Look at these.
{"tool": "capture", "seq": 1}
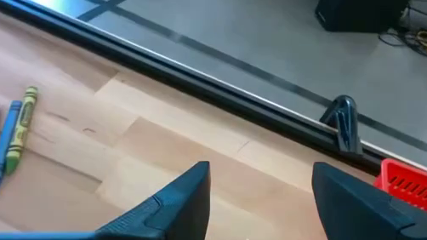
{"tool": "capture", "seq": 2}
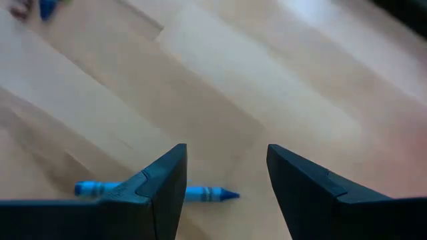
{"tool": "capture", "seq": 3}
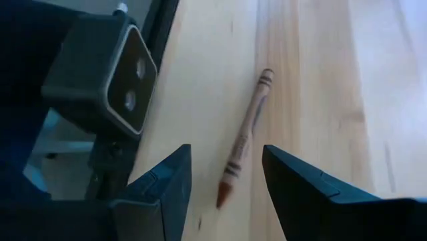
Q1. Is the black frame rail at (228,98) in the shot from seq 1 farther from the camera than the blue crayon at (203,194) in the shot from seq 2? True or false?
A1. true

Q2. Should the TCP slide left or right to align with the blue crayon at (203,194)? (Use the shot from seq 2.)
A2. left

